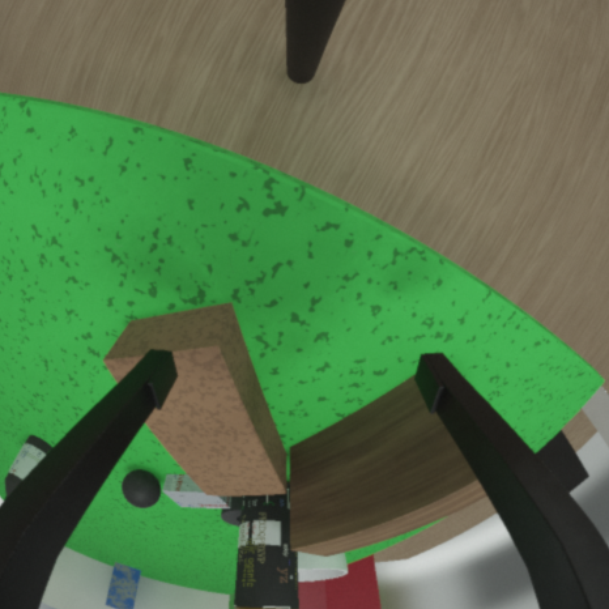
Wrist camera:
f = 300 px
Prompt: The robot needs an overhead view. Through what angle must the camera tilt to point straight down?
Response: about 30 degrees

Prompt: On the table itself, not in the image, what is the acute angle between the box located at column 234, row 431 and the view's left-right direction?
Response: about 80 degrees

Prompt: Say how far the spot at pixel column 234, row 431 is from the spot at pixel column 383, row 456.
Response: about 9.1 centimeters

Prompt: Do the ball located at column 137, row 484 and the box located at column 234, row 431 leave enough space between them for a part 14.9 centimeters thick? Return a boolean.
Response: false

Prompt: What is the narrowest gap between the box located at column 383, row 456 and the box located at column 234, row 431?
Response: about 0.4 centimeters

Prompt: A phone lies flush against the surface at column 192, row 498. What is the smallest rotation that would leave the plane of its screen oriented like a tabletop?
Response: about 2 degrees

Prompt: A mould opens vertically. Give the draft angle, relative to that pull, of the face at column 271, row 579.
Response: about 0 degrees

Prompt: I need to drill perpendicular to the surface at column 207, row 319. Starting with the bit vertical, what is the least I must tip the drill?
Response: about 90 degrees

